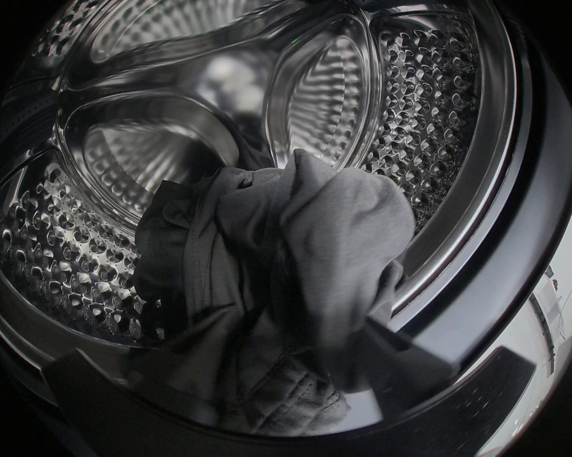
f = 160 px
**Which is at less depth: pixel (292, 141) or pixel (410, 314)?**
In this photo, of pixel (292, 141) and pixel (410, 314), the one closer to the camera is pixel (410, 314).

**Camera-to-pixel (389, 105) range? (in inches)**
The z-distance from the camera to pixel (389, 105) is 6.8 inches.

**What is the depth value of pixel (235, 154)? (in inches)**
Pixel (235, 154) is at a depth of 6.8 inches.

